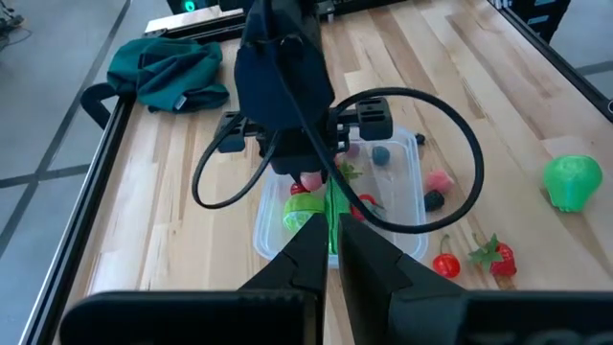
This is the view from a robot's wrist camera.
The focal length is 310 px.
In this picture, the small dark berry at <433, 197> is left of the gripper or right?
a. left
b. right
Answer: b
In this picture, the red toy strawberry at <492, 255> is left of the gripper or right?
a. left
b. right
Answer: b
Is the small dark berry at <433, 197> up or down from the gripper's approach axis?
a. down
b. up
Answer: a
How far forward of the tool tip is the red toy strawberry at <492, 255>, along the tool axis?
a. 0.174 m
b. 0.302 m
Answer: a
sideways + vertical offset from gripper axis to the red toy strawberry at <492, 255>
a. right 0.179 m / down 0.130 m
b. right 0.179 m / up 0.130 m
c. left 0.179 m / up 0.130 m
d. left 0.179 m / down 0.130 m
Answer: a
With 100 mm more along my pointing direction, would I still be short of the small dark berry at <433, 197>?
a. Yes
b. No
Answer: a
